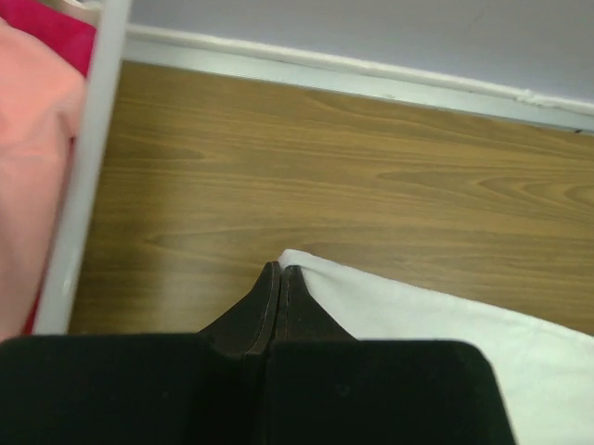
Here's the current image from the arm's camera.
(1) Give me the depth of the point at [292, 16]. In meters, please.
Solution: 0.287
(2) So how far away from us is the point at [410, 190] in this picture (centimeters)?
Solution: 32.1
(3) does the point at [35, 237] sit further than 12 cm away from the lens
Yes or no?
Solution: yes
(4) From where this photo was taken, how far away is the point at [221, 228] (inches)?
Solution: 11.4
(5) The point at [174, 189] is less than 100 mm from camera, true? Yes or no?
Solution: no
